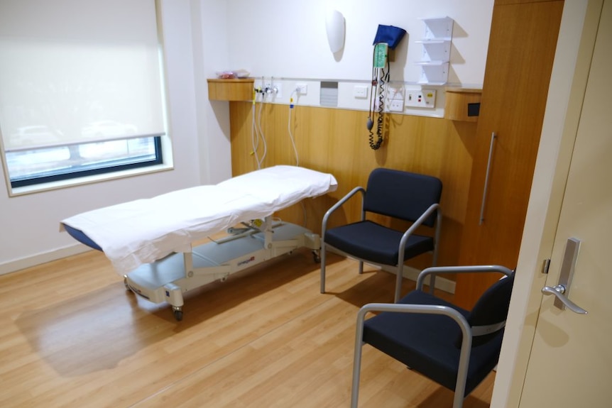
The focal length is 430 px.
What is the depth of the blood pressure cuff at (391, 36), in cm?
290.6
